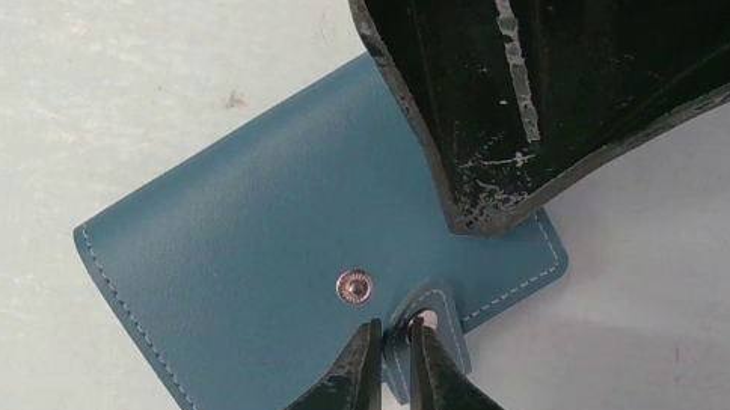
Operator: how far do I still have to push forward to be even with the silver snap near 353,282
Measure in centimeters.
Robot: 1.7cm
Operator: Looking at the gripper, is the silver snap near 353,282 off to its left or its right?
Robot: left
